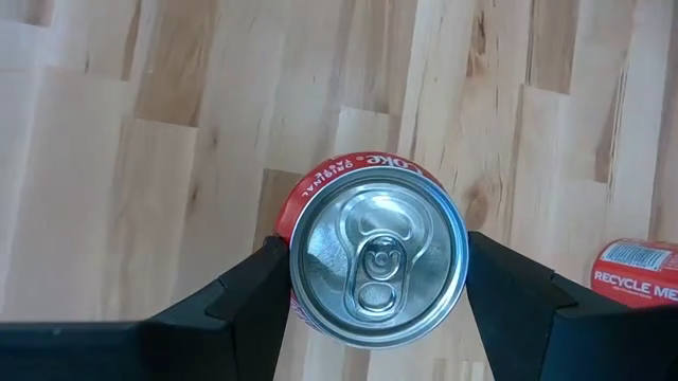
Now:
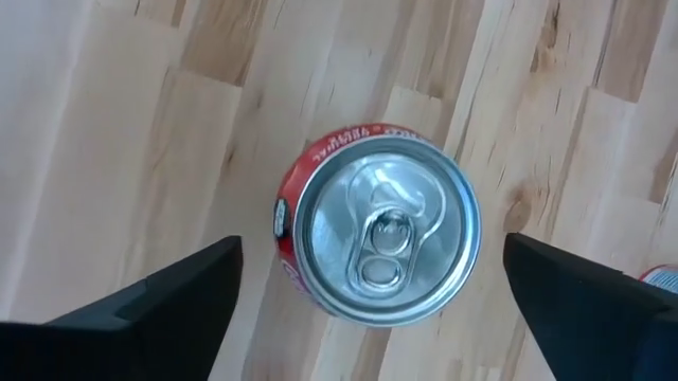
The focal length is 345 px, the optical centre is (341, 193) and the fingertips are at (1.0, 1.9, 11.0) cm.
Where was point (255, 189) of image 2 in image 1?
[223, 223]
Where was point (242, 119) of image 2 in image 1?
[200, 158]
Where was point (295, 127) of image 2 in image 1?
[251, 159]
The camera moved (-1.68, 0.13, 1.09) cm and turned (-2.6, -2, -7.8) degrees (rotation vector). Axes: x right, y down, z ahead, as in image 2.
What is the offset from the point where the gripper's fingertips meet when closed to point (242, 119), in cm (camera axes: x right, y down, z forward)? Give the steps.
Same point in image 1: (200, 158)
Lens distortion: small
With the camera's turn undone = (200, 158) rotated by (2.6, 2, 7.8) degrees = (220, 125)
Parallax in x = 220 − 242 = -22 px
Pixels from centre = 220 − 341 = -121 px
Depth = (focal length × move right − pixels from centre × move ahead) ÷ parallax = (345 × (-1.68) − (-121) × 1.09) ÷ (-22) = (-579.6 − (-131.89)) ÷ (-22) = -447.71 ÷ (-22) = 20.4 cm
Right of the camera = (x − centre x) × depth ÷ focal length = (242 − 341) × 20.4 ÷ 345 = -5.9 cm
Down from the camera = (y − centre y) × depth ÷ focal length = (119 − 193) × 20.4 ÷ 345 = -4.4 cm
From the fingertips = (right, down, depth) − fingertips = (-5.9, -4.4, 20.4) − (1.0, 1.9, 11.0) = (-6.9, -6.3, 9.4) cm
Between the fingers? no
